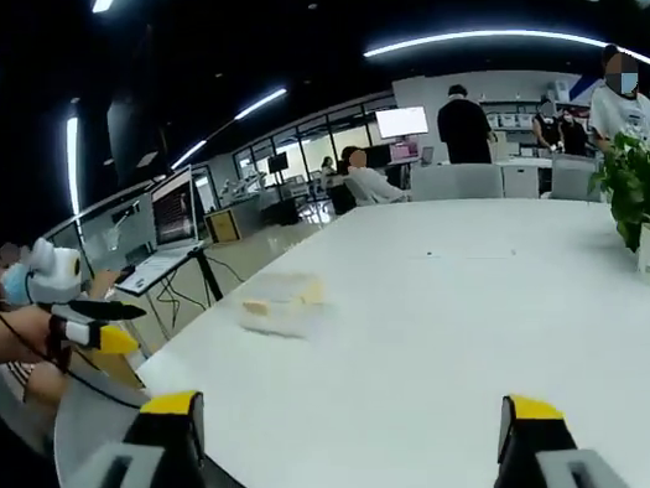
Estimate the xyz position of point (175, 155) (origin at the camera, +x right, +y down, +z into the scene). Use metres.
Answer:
(-3.505, -2.131, 5.138)

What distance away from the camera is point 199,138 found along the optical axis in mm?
4949

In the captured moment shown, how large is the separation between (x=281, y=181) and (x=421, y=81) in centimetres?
334.7

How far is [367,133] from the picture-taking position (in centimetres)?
493.3

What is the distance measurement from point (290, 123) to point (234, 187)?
6.088 ft

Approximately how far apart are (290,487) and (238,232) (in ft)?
16.214

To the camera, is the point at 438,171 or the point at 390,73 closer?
the point at 438,171

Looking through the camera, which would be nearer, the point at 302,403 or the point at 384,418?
the point at 384,418

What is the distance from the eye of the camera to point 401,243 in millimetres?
709

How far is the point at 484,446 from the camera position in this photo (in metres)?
0.158

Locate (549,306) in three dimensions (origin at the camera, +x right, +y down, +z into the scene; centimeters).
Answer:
(35.6, 9.0, 29.5)

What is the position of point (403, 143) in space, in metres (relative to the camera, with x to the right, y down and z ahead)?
(0.897, -1.226, 2.862)

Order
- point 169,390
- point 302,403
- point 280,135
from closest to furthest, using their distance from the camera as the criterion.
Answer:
point 302,403, point 169,390, point 280,135

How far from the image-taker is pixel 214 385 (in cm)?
35.4

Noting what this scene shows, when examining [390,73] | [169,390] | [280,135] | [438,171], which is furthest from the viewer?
[280,135]

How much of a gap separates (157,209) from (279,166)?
4032 millimetres

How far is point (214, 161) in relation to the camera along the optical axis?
19.120ft

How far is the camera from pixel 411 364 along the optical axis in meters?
0.301

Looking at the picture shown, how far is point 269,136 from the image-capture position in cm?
549.4

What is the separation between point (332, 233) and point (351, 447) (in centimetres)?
81.5

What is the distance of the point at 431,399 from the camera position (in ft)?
0.785

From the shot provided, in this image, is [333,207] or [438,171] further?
[333,207]

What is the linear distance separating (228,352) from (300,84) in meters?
4.773
